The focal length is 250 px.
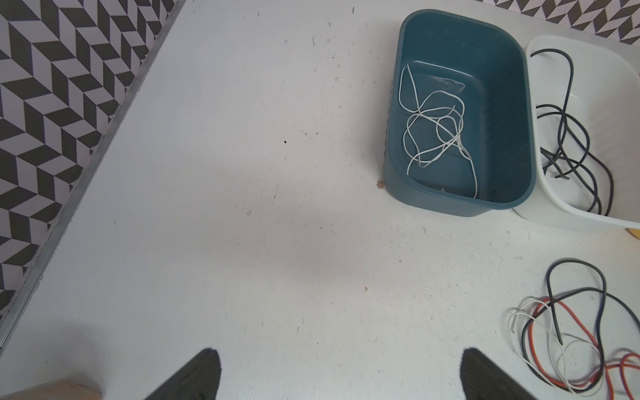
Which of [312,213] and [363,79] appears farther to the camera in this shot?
[363,79]

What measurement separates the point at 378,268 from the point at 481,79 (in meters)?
0.311

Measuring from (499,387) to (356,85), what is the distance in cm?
37.2

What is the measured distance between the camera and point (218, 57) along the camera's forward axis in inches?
14.69

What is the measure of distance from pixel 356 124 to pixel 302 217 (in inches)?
5.86

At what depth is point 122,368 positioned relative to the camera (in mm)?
226

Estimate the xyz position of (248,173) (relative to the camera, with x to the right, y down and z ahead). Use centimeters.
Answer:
(-8.6, -2.8, 30.9)

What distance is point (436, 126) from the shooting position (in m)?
0.344

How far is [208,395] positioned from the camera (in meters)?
0.081

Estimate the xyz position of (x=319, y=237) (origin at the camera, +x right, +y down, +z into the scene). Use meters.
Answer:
(0.001, 0.043, 0.286)

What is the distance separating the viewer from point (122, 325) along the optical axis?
9.44 inches

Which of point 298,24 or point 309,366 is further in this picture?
point 298,24

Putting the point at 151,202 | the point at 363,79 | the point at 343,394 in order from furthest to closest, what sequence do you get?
the point at 363,79 → the point at 151,202 → the point at 343,394

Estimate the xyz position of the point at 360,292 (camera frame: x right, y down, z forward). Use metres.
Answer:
(0.046, 0.098, 0.267)

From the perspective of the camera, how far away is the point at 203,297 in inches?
9.97

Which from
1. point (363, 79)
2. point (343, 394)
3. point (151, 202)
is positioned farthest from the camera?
point (363, 79)

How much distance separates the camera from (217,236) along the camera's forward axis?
0.278 meters

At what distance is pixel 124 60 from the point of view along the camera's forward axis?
358mm

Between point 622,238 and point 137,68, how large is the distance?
71.2 centimetres

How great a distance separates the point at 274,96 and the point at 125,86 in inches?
7.94

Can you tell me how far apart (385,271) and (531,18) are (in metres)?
0.555

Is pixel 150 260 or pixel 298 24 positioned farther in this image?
pixel 298 24

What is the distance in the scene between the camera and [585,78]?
0.367 m
